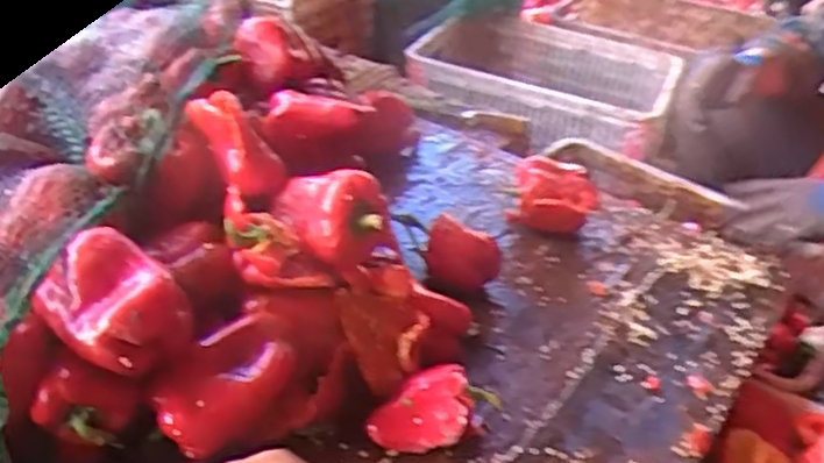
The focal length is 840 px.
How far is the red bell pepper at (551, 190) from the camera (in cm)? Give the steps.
Endpoints: (514, 183), (597, 204)
Physical size ≈ 10.9 cm
Size in the image = √((597 - 514)² + (204 - 183)²) = 86 px
Distance from the camera = focal length × physical size / size in the image = 840 × 10.9 / 86 = 106.5 cm
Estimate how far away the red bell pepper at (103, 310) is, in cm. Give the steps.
Endpoints: (63, 250), (185, 346)
Physical size ≈ 12.3 cm
Size in the image = √((185 - 63)² + (346 - 250)²) = 155 px
Distance from the camera = focal length × physical size / size in the image = 840 × 12.3 / 155 = 66.7 cm
